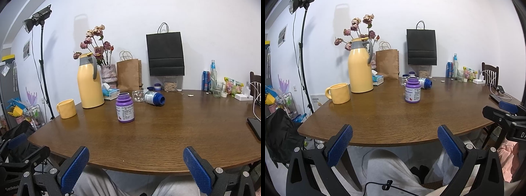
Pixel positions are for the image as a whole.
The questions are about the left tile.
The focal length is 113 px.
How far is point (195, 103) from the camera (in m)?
0.54
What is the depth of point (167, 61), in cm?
68.8
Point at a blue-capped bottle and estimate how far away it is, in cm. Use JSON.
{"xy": [154, 98], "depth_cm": 51.0}
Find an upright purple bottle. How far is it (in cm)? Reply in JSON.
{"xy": [125, 107], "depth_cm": 38.0}
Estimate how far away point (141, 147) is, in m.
0.27
